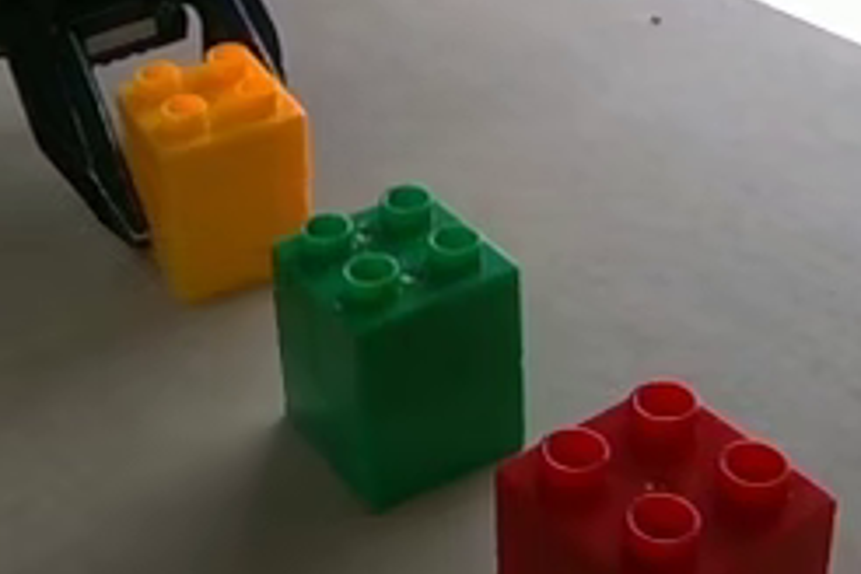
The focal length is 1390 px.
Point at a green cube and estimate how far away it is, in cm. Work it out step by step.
Position in the image: (397, 299)
Edges: (385, 199), (419, 491)
Size in pixels = √((419 − 385)² + (491 − 199)²) = 294 px
Physical size ≈ 4.8 cm
Distance = focal length × physical size ÷ size in pixels = 1390 × 4.8 ÷ 294 = 22.7 cm
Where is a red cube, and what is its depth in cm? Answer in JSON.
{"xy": [659, 533], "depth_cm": 16.6}
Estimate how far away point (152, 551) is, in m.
0.222
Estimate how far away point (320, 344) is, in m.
0.224
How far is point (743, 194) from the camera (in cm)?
29.3
